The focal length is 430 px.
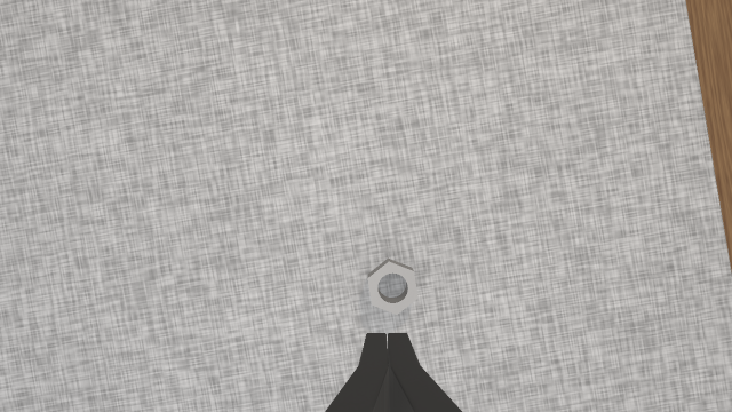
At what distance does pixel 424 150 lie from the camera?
24.5 centimetres

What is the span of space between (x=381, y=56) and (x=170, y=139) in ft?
0.428

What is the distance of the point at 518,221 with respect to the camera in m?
0.244

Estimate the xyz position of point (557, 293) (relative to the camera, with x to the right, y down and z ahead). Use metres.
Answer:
(0.110, 0.050, 0.244)

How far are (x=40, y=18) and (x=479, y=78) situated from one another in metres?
0.256

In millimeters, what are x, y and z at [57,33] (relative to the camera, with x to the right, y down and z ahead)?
(-179, -100, 247)

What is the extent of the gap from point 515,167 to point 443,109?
2.09 inches

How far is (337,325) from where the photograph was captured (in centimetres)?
24.7

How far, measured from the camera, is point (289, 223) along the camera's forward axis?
247 mm

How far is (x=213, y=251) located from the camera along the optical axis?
248mm

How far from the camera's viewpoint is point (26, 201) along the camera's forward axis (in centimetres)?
24.9

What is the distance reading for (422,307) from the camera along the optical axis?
0.807 feet

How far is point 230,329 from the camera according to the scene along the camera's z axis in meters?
0.248

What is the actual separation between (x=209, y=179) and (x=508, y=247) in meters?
0.177

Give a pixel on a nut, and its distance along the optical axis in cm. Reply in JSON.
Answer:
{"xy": [396, 301], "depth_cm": 23.5}
